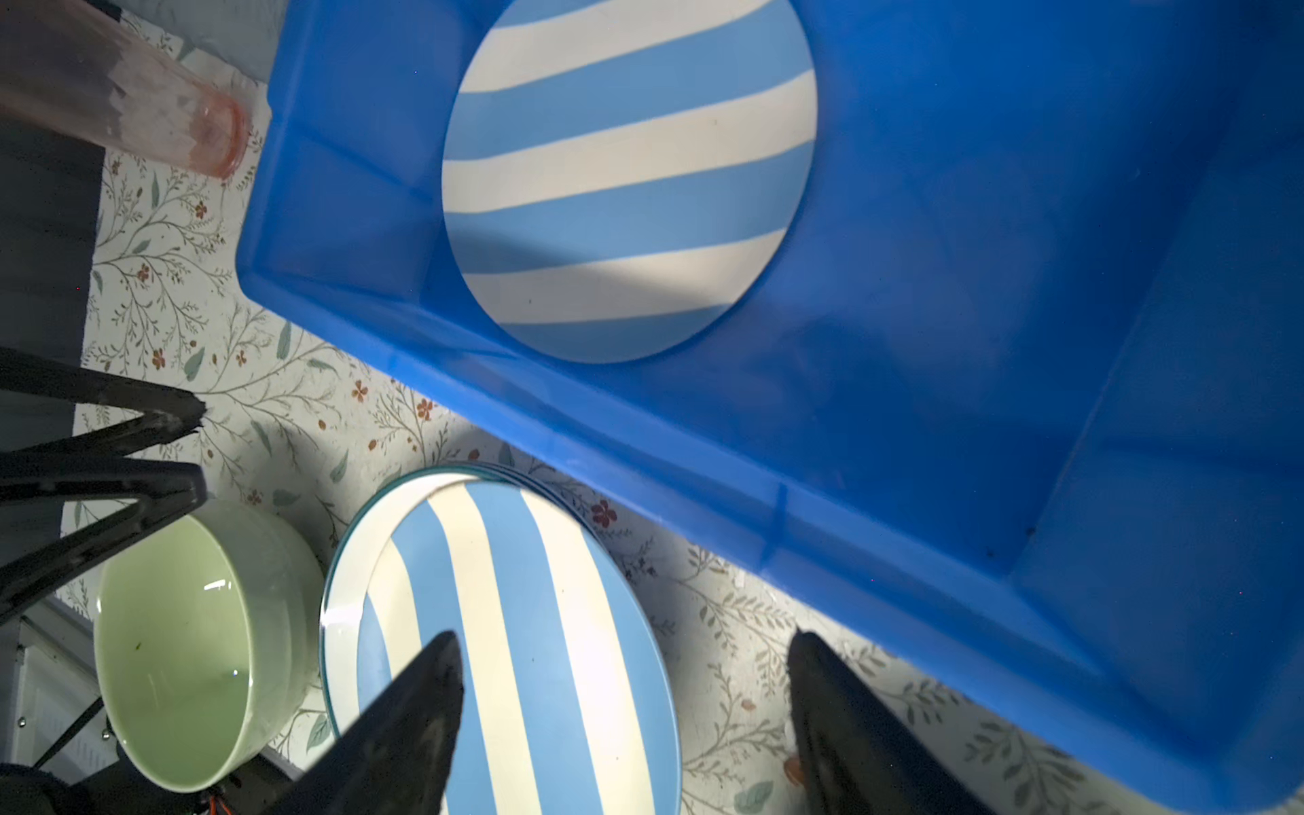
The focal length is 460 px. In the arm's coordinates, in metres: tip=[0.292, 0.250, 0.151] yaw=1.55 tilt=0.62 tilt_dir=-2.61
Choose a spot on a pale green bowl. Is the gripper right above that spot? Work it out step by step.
Pale green bowl: at (210, 595)
Going straight down, the gripper lands at: (723, 522)
Gap right in the image: about -0.364 m
Gap up in the image: about -0.069 m
Image right, in the arm's axes = (cos(yaw), sin(yaw)) = (cos(1.55), sin(1.55)) = (0.021, 1.000)
Image up, in the arm's axes = (-sin(yaw), cos(yaw)) = (-1.000, 0.021)
Move = gap right * image right + gap up * image up = -0.364 * (0.021, 1.000) + (-0.069) * (-1.000, 0.021) = (0.061, -0.365) m
Target = tip + move = (0.292, 0.250) + (0.061, -0.365) = (0.353, -0.115) m
Length of the move = sqrt(0.061^2 + (-0.365)^2) = 0.370 m
Lined up (within 0.02 m)? 0.370 >= 0.02, so no
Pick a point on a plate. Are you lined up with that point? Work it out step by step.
Plate: at (631, 140)
Going straight down, the gripper lands at: (723, 522)
Gap right in the image: about -0.041 m
Gap up in the image: about 0.180 m
Image right, in the arm's axes = (cos(yaw), sin(yaw)) = (cos(1.55), sin(1.55)) = (0.021, 1.000)
Image up, in the arm's axes = (-sin(yaw), cos(yaw)) = (-1.000, 0.021)
Move = gap right * image right + gap up * image up = -0.041 * (0.021, 1.000) + 0.180 * (-1.000, 0.021) = (-0.181, -0.037) m
Target = tip + move = (0.292, 0.250) + (-0.181, -0.037) = (0.111, 0.213) m
Length of the move = sqrt((-0.181)^2 + (-0.037)^2) = 0.185 m
Lined up (within 0.02 m)? 0.185 >= 0.02, so no
